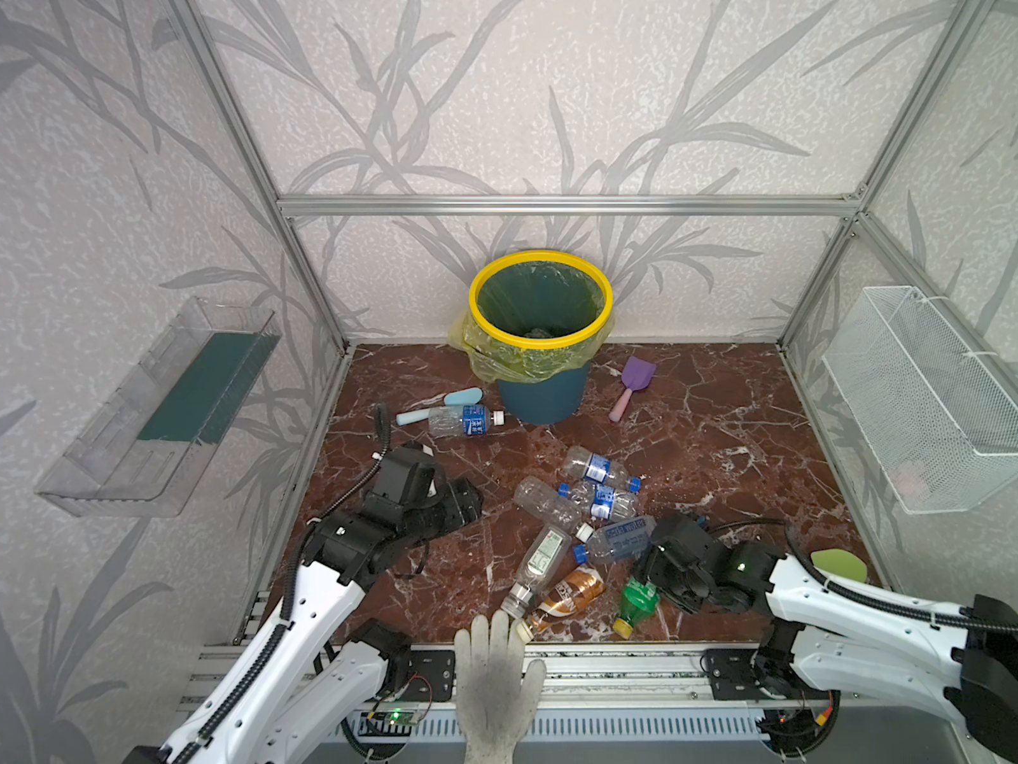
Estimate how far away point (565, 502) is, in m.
0.913
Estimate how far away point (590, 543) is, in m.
0.860
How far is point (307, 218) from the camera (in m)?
1.013
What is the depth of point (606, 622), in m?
0.805
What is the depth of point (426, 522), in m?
0.623
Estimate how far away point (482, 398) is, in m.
1.112
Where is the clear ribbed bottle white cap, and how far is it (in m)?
(528, 491), 0.902 m
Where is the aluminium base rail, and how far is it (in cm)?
(578, 673), 76.5 cm
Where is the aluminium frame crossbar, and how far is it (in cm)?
(287, 205), 96.1 cm
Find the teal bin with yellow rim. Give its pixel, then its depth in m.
(523, 298), 1.023 m
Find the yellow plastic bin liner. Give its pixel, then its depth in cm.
(511, 335), 82.5 cm
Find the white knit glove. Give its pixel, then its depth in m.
(495, 689), 0.736 m
